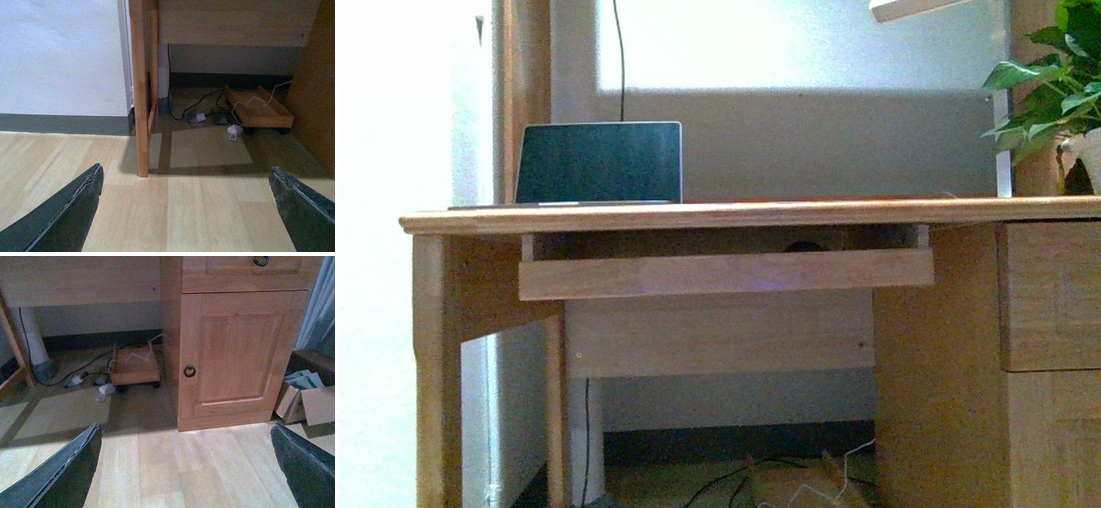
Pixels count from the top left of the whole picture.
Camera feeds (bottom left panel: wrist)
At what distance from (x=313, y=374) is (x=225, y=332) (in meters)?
0.431

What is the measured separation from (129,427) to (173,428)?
189 millimetres

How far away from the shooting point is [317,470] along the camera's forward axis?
0.241 ft

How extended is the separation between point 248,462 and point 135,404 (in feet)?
1.886

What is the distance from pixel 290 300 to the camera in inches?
25.58

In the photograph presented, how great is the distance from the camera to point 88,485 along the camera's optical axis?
3.48 inches

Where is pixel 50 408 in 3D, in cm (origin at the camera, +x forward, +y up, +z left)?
(103.7, -12.0, 59.0)

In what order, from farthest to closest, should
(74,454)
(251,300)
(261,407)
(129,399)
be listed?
(129,399) → (261,407) → (251,300) → (74,454)

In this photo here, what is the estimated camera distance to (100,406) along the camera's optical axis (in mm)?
1041

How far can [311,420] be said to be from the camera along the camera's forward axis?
808 millimetres

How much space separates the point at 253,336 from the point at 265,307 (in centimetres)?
9.4

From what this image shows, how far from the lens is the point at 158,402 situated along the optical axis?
106.2 cm

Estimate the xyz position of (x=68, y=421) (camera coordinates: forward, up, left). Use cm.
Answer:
(95.1, -16.7, 45.5)

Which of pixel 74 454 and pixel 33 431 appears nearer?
pixel 74 454

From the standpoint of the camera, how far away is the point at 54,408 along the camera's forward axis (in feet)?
3.400

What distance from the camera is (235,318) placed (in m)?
0.657
